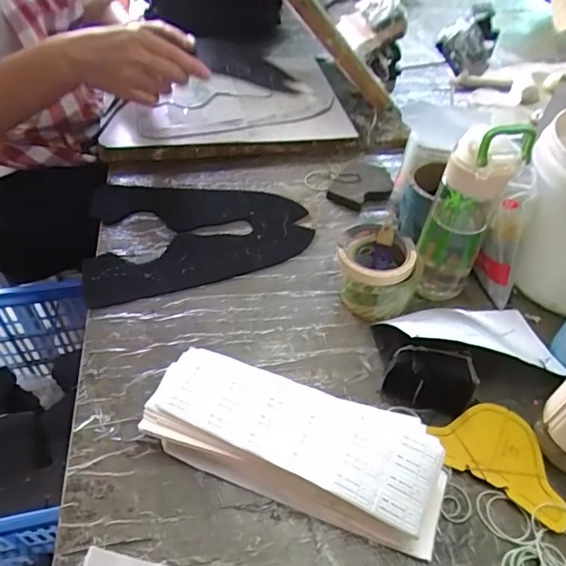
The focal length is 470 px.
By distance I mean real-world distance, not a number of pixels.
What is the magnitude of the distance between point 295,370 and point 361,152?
1.563 feet

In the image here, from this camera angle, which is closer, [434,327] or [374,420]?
[374,420]

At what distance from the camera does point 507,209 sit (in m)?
0.552

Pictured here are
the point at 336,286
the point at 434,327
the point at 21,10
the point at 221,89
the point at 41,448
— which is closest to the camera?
the point at 434,327

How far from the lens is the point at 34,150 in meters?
0.825

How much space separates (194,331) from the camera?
563 mm

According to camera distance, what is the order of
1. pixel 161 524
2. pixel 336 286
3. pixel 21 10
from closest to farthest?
pixel 161 524, pixel 336 286, pixel 21 10

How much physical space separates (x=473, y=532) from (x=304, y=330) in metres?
0.265

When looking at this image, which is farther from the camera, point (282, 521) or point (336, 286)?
point (336, 286)

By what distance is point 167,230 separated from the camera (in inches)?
26.84

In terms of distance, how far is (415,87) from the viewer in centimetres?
103.1

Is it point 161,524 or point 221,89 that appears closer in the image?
point 161,524

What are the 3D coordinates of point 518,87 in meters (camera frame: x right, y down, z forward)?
(0.500, -0.415, 0.998)

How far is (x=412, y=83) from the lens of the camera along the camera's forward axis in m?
1.033

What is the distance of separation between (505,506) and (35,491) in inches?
26.34

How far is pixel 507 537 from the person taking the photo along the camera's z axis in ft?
1.384

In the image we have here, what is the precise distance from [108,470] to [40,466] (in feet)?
1.339

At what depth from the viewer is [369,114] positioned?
904 mm

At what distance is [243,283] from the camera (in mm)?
620

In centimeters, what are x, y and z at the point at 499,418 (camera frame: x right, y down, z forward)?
(22.5, 14.2, 49.0)

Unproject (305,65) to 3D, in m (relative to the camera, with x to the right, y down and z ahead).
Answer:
(0.051, -0.497, 1.077)

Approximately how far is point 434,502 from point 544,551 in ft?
0.326

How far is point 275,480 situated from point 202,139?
0.590 metres
